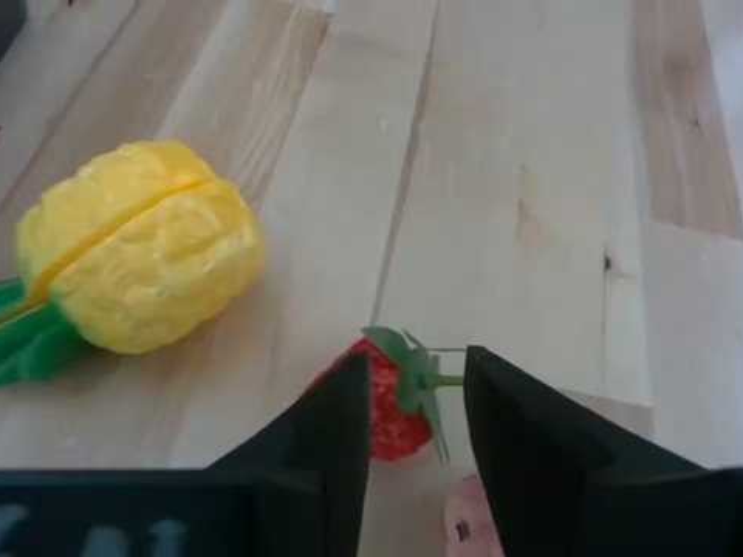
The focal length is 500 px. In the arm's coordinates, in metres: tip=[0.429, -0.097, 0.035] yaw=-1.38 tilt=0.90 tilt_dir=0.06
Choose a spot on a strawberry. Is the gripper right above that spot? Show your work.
Strawberry: pixel (406, 378)
Where the gripper would land: (412, 375)
Error right in the image ≈ -0.001 m
Error up in the image ≈ -0.001 m
Image right, in the arm's axes = (cos(yaw), sin(yaw)) = (cos(-1.38), sin(-1.38)) = (0.190, -0.982)
Image up, in the arm's axes = (-sin(yaw), cos(yaw)) = (0.982, 0.190)
Move = error right × image right + error up × image up = -0.001 × (0.190, -0.982) + (-0.001) × (0.982, 0.190) = (-0.001, 0.001) m
Target = tip + move = (0.429, -0.097) + (-0.001, 0.001) = (0.428, -0.096) m
Distance to move = √((-0.001)² + 0.001²) = 0.001 m
Lined up (within 0.02 m)? 0.001 < 0.02, so yes
